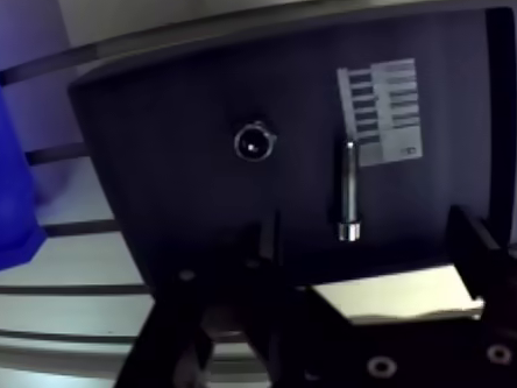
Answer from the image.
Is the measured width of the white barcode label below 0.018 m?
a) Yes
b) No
b

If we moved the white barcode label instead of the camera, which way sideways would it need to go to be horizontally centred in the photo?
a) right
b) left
b

